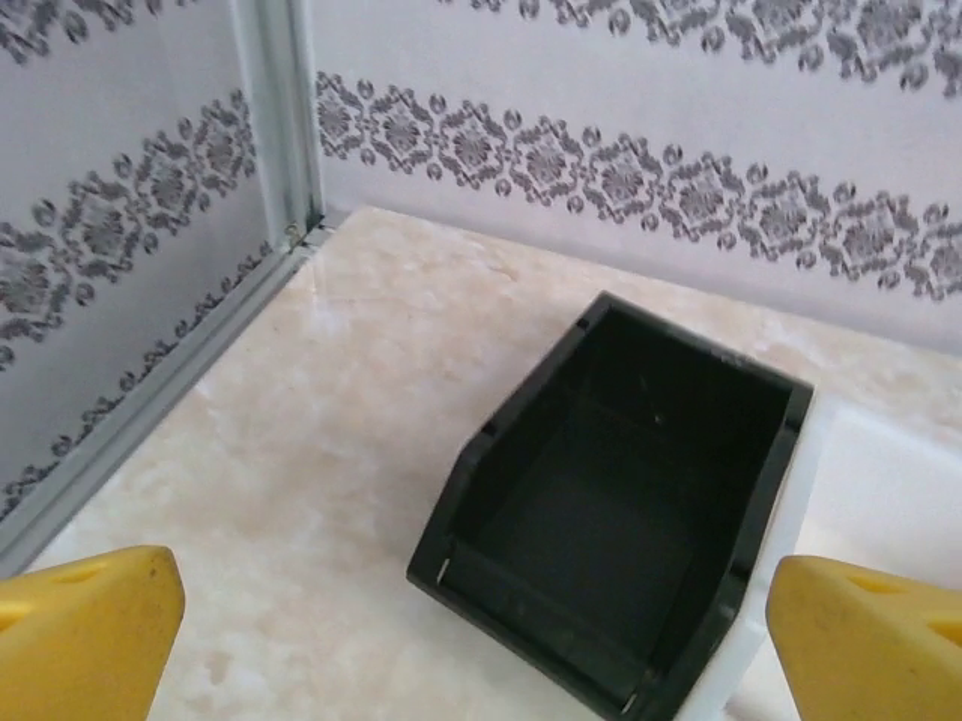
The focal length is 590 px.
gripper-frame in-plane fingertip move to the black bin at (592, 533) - Right by 6 cm, then down by 15 cm
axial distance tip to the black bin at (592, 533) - 18 cm
